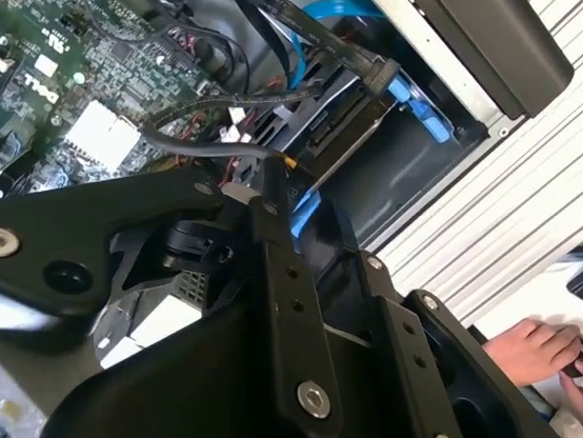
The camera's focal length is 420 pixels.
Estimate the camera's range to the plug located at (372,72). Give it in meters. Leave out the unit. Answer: 0.160
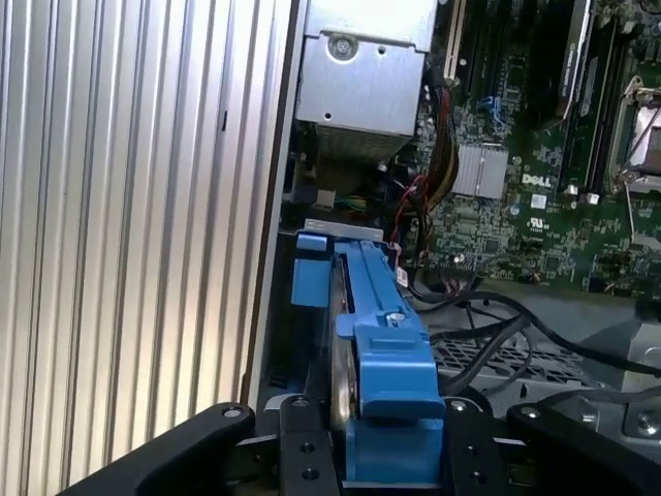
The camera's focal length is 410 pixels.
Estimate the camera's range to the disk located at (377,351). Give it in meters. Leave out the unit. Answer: 0.106
